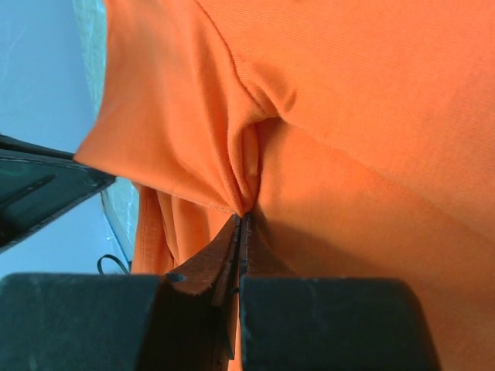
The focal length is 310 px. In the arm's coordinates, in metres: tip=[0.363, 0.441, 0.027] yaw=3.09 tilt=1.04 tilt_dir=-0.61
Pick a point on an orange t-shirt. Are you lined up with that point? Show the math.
Orange t-shirt: pixel (336, 119)
Where the gripper would land if lowered straight down: (243, 221)
Offset right in the picture: about 0.050 m
Offset up in the picture: about 0.058 m
Picture right, in the arm's axes = (cos(yaw), sin(yaw)) = (cos(3.09), sin(3.09)) = (-0.999, 0.052)
Picture up, in the arm's axes = (-sin(yaw), cos(yaw)) = (-0.052, -0.999)
Move = offset right * picture right + offset up * picture up = 0.050 * (-0.999, 0.052) + 0.058 * (-0.052, -0.999) = (-0.053, -0.055) m
New position = tip + move = (0.363, 0.441) + (-0.053, -0.055) = (0.310, 0.386) m
Length of the move = sqrt((-0.053)^2 + (-0.055)^2) = 0.076 m
Lined up (within 0.02 m)? 0.076 >= 0.02, so no
